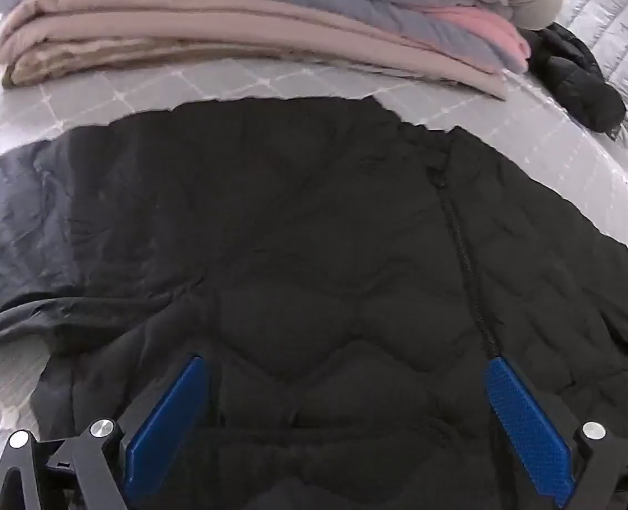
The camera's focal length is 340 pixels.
**Range to the surface at (548, 363)?**
24.5 cm

**Give me the depth of the surface at (525, 56).**
52.3 cm

**The surface at (620, 210) is how far from the camera?**
56.1 cm

**Verify: the surface at (331, 3) has smaller depth from the camera than the surface at (446, 206). (Y/N)**
N

